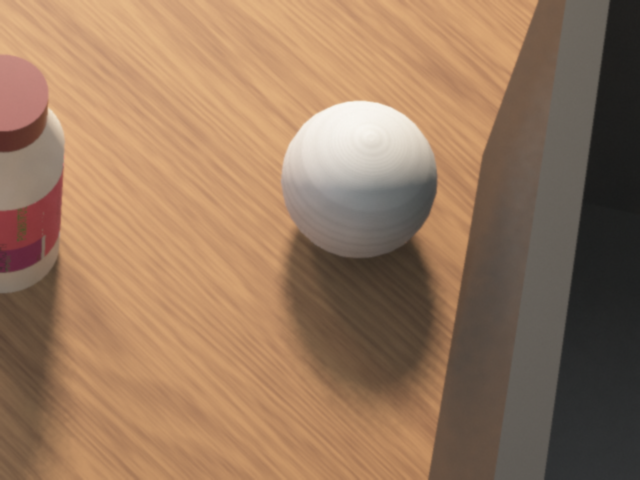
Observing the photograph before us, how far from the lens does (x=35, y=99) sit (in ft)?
2.324

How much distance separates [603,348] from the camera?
79.9 cm

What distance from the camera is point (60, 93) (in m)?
0.827

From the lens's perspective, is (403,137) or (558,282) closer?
(558,282)

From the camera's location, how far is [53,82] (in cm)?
82.9

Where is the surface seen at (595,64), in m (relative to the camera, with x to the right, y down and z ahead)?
(0.083, -0.053, 0.655)

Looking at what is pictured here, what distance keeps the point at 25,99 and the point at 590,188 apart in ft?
0.752

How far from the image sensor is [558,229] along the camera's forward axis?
62.3 cm

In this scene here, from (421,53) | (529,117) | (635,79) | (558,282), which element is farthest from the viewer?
(421,53)

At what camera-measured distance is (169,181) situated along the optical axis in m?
0.814

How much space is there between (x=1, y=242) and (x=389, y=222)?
0.446 feet

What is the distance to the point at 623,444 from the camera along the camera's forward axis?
78.0 centimetres

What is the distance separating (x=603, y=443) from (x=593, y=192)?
0.330 ft

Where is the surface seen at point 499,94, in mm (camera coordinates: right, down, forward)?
(70, -57, 854)

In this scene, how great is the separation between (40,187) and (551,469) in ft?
0.675

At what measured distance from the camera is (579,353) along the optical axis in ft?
2.613

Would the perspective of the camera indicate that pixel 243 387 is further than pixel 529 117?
Yes

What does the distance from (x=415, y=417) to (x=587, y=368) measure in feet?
0.221

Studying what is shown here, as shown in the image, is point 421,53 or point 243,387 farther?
point 421,53

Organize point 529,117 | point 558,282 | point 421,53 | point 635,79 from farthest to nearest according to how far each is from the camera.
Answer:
point 421,53 → point 635,79 → point 529,117 → point 558,282

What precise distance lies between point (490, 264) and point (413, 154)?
2.83 inches

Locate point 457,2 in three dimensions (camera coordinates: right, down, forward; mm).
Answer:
(55, -95, 874)

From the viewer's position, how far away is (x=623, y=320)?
2.644 ft
